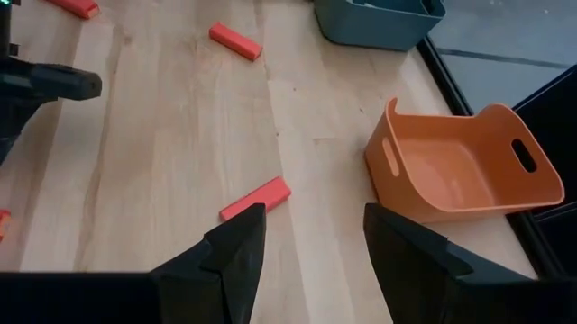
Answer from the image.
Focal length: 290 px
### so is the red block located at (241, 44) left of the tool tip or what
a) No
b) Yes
b)

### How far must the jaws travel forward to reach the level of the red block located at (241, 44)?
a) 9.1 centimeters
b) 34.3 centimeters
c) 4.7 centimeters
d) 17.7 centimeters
b)

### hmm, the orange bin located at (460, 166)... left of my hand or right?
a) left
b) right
b)

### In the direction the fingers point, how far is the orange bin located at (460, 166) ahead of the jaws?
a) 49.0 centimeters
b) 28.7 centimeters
b)

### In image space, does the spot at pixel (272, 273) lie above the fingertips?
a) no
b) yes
a)

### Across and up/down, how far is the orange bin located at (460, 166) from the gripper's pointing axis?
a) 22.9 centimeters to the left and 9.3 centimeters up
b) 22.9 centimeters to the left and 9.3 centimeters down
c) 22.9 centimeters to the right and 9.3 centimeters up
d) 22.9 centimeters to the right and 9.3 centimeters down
d)

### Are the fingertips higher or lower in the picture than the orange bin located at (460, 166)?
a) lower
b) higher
a)

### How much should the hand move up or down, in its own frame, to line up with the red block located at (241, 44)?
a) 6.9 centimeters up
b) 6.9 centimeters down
a)

